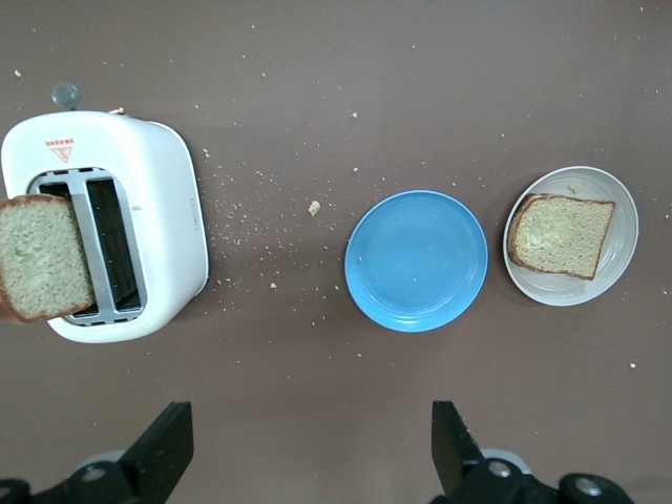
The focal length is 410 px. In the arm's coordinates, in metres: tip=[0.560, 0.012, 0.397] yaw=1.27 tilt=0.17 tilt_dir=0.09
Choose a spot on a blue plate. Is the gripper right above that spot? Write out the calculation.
Blue plate: pixel (416, 254)
Where the gripper would land: (312, 232)
Error right in the image ≈ 0.143 m
Error up in the image ≈ -0.035 m
Image right, in the arm's axes = (cos(yaw), sin(yaw)) = (cos(1.27), sin(1.27)) = (0.296, 0.955)
Image up, in the arm's axes = (-sin(yaw), cos(yaw)) = (-0.955, 0.296)
Move = error right · image right + error up · image up = 0.143 · (0.296, 0.955) + (-0.035) · (-0.955, 0.296) = (0.076, 0.126) m
New position = tip + move = (0.560, 0.012) + (0.076, 0.126) = (0.636, 0.138) m
Distance to move = √(0.076² + 0.126²) = 0.147 m
Lined up (within 0.02 m)? 0.147 ≥ 0.02, so no
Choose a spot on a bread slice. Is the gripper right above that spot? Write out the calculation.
Bread slice: pixel (45, 280)
Where the gripper would land: (312, 232)
Error right in the image ≈ -0.226 m
Error up in the image ≈ 0.003 m
Image right, in the arm's axes = (cos(yaw), sin(yaw)) = (cos(1.27), sin(1.27)) = (0.296, 0.955)
Image up, in the arm's axes = (-sin(yaw), cos(yaw)) = (-0.955, 0.296)
Move = error right · image right + error up · image up = -0.226 · (0.296, 0.955) + 0.003 · (-0.955, 0.296) = (-0.070, -0.215) m
New position = tip + move = (0.560, 0.012) + (-0.070, -0.215) = (0.490, -0.203) m
Distance to move = √((-0.070)² + (-0.215)²) = 0.226 m
Lined up (within 0.02 m)? 0.226 ≥ 0.02, so no
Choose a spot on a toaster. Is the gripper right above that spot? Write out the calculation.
Toaster: pixel (122, 168)
Where the gripper would land: (312, 232)
Error right in the image ≈ -0.170 m
Error up in the image ≈ 0.094 m
Image right, in the arm's axes = (cos(yaw), sin(yaw)) = (cos(1.27), sin(1.27)) = (0.296, 0.955)
Image up, in the arm's axes = (-sin(yaw), cos(yaw)) = (-0.955, 0.296)
Move = error right · image right + error up · image up = -0.170 · (0.296, 0.955) + 0.094 · (-0.955, 0.296) = (-0.140, -0.135) m
New position = tip + move = (0.560, 0.012) + (-0.140, -0.135) = (0.420, -0.123) m
Distance to move = √((-0.140)² + (-0.135)²) = 0.194 m
Lined up (within 0.02 m)? 0.194 ≥ 0.02, so no
